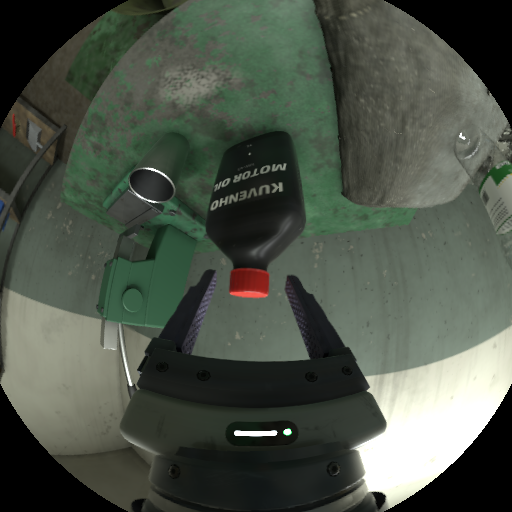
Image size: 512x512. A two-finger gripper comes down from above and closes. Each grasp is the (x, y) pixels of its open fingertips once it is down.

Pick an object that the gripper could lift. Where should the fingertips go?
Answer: [[133, 160], [183, 184]]

